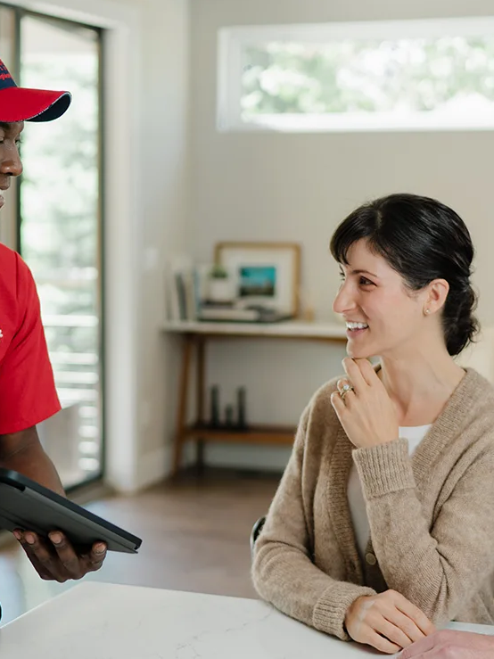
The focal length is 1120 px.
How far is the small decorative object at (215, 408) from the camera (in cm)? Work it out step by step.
Endpoints: (214, 384), (214, 427)
Physical size ≈ 25.3 cm
Size in pixels = 427 - 384 = 43 px
Distance = focal length * physical size / size in pixels = 1120 * 25.3 / 43 = 659.0 cm
